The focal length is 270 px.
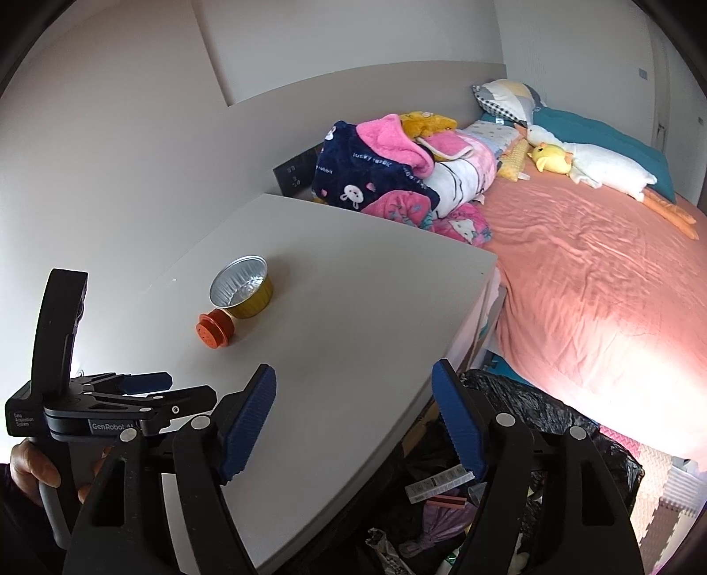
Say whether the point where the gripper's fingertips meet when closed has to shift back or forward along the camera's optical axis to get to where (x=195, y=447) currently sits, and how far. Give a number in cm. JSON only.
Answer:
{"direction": "back", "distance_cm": 6.9}

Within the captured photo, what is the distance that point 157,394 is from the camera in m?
0.130

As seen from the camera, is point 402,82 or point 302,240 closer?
point 302,240

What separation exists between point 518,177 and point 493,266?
941mm

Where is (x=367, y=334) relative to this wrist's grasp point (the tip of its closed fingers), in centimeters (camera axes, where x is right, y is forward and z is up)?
(1.2, 12.8, 0.1)

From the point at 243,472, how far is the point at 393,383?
0.511ft

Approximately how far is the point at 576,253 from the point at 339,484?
2.757 feet

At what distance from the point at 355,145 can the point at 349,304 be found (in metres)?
0.385

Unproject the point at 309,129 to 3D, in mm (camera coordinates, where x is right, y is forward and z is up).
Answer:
(-108, 563, 408)

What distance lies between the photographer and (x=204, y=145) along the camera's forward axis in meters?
0.401

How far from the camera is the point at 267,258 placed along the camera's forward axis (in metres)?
0.377

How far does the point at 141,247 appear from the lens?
384mm

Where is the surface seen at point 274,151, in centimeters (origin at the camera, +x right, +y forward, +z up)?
(-17.8, 52.5, 32.6)

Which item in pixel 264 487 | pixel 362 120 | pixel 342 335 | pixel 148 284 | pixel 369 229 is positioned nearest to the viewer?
pixel 264 487

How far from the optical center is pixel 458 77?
3.157 ft

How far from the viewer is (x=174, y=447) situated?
58 millimetres

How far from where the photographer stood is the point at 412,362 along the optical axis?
8.99 inches

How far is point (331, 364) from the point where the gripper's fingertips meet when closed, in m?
0.120

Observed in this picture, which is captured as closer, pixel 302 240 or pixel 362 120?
pixel 302 240

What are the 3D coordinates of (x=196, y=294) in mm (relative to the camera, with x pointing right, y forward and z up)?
(-241, 364, 5)

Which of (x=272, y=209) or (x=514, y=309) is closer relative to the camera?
(x=272, y=209)

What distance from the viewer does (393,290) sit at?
0.939ft

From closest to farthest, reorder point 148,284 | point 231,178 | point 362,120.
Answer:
1. point 148,284
2. point 231,178
3. point 362,120

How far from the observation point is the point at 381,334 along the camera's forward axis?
25.4 centimetres

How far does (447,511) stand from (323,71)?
95.3 centimetres

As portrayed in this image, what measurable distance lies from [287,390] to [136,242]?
0.412m

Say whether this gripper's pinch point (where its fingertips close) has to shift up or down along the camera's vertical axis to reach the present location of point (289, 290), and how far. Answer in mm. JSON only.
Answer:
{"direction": "up", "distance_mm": 45}
